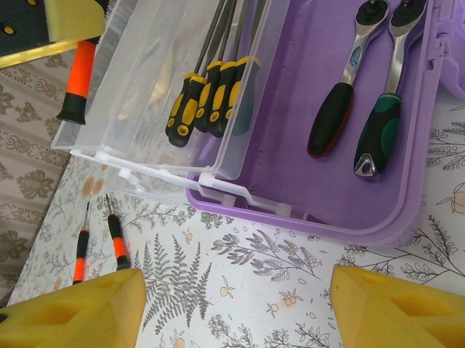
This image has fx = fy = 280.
Q1. To swap the places of the ratchet wrench at <378, 137> and the screwdriver at <113, 221>, which way in the image must the ratchet wrench at <378, 137> move, right or left?
A1. left

Q2. Calling sorted(objects, key=lambda o: o.y) on pixel coordinates with y pointing down, which is first, the ratchet wrench at <378, 137> or the screwdriver at <113, 221>?
A2. the ratchet wrench

Q3. If the ratchet wrench at <378, 137> swapped spots with whatever lies at the centre of the frame, would the centre item head right or left?
A3. right

Q4. To bring the camera into contact with one of the ratchet wrench at <378, 137> or the screwdriver at <113, 221>, which needs more travel?
A4. the screwdriver

